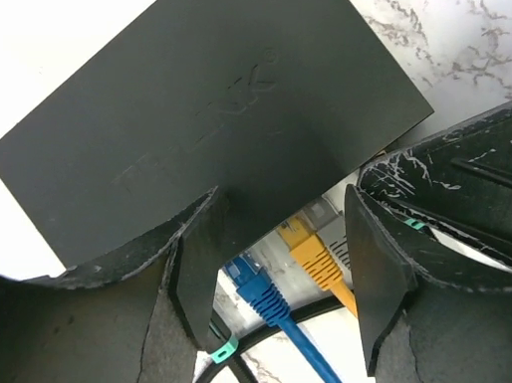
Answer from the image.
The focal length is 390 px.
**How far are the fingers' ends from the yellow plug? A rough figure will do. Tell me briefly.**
I estimate 30 mm.

